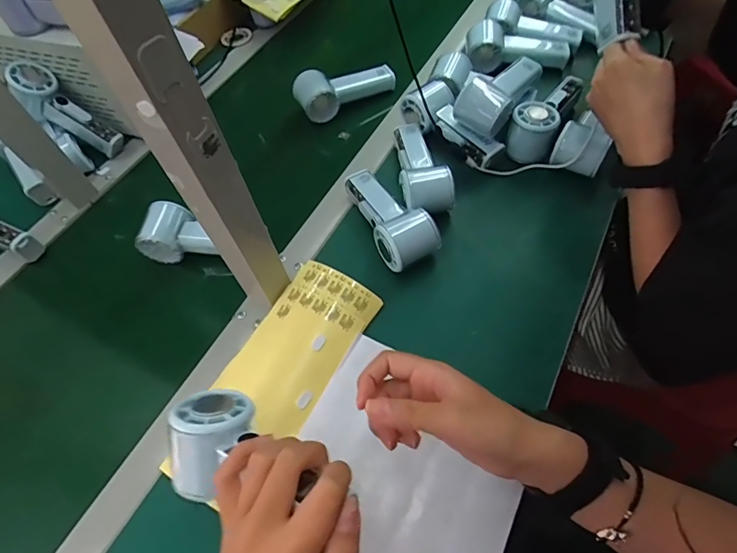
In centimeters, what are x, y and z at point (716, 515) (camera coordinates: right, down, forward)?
(24.3, 16.7, 30.2)

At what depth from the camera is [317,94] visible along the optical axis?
2.070 ft

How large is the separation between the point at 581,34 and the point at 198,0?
0.621 metres

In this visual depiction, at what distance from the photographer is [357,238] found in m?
0.526

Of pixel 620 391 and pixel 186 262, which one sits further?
pixel 620 391

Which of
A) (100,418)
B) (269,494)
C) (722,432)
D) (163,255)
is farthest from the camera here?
(100,418)

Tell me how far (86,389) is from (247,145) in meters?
0.682

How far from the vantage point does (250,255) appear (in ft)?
1.376

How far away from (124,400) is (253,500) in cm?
91.3

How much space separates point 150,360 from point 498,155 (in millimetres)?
899

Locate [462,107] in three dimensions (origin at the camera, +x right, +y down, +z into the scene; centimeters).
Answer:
(11.8, -21.4, 54.6)

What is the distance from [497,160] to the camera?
572 millimetres

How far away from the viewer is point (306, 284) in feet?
1.572

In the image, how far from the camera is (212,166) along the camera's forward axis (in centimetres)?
33.1

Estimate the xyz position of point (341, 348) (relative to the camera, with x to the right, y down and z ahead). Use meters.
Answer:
(-0.028, 0.075, 0.449)

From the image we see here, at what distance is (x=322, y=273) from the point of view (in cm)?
48.6

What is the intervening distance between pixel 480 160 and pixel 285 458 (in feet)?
1.501

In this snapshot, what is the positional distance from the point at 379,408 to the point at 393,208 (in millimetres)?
283

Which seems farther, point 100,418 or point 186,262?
point 100,418

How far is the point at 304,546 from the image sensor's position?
0.722 ft

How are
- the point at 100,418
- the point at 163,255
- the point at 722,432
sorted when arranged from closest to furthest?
the point at 163,255 < the point at 722,432 < the point at 100,418

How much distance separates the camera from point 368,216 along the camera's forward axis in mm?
523

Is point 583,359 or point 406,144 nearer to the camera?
point 406,144
